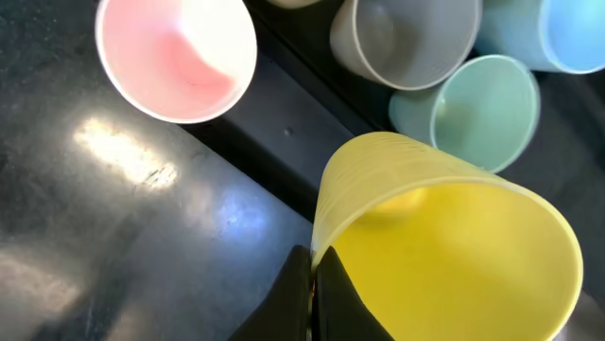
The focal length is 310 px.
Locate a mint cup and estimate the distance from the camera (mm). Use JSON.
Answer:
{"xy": [477, 113], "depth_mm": 237}

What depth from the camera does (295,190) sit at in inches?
10.80

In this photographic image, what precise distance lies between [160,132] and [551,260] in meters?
0.244

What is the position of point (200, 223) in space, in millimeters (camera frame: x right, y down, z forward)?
(-82, 45, 264)

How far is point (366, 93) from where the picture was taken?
0.270m

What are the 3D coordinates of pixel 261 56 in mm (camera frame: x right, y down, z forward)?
(-27, -92, 244)

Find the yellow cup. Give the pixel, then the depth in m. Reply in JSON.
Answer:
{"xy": [444, 247], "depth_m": 0.140}

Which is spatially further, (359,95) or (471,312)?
(359,95)

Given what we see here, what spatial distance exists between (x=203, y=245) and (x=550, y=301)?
237 mm

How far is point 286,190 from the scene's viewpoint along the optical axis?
0.273 meters

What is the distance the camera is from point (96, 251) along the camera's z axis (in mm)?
250

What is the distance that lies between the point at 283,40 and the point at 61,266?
0.256 m

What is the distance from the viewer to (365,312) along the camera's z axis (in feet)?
0.203

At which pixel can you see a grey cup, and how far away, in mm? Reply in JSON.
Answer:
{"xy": [406, 38], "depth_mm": 247}

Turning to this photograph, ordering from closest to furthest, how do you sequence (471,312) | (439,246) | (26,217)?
(471,312) < (439,246) < (26,217)

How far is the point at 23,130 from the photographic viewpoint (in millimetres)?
219

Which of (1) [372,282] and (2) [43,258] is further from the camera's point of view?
(2) [43,258]

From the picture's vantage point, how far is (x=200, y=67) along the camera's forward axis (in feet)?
0.752

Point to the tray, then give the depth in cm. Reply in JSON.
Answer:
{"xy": [283, 162], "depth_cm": 26.6}

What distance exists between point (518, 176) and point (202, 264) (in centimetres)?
33.2

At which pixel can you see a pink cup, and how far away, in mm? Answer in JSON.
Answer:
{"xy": [177, 57], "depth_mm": 217}

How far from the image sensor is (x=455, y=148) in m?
0.250
